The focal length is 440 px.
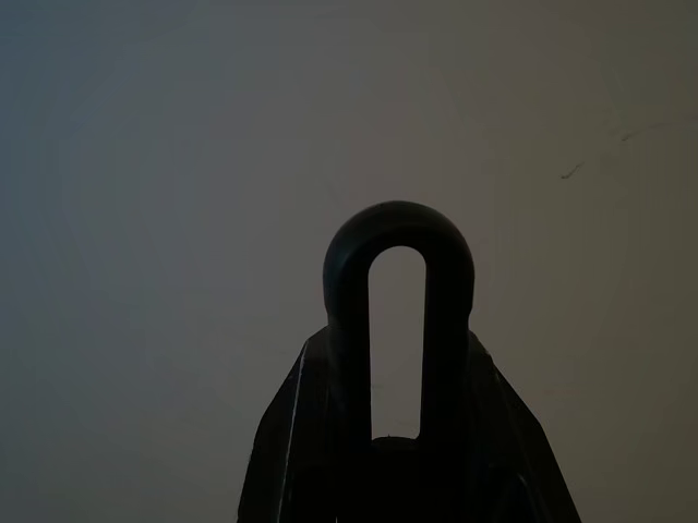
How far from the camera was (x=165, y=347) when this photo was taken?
0.32 m

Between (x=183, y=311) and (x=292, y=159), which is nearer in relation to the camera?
(x=292, y=159)

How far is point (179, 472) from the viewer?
14.02 inches

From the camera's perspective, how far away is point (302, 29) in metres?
0.24

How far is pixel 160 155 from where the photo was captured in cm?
27.4

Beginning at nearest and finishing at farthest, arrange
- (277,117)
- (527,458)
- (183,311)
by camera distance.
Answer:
(527,458)
(277,117)
(183,311)

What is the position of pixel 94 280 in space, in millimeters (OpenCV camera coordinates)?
(-180, 18, 313)

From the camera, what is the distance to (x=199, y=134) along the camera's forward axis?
0.870 feet

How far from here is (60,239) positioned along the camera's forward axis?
30.6 cm

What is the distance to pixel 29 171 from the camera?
29.2 cm

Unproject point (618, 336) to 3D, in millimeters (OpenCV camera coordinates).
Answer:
(164, 49, 265)

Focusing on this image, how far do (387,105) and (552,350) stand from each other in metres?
0.18

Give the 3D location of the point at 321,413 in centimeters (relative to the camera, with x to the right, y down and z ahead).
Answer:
(-0.4, 2.5, 7.1)

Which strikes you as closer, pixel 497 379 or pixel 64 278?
pixel 497 379

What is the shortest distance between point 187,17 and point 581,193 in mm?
238

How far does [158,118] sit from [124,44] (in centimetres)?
4.3

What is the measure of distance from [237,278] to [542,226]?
19.2 cm

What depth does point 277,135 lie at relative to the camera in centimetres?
25.7

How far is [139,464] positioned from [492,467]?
37.9cm

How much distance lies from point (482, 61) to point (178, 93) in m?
0.17

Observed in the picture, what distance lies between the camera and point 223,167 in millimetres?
270

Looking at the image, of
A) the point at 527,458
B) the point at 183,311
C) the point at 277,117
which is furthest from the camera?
the point at 183,311

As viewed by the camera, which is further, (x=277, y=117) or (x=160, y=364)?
(x=160, y=364)
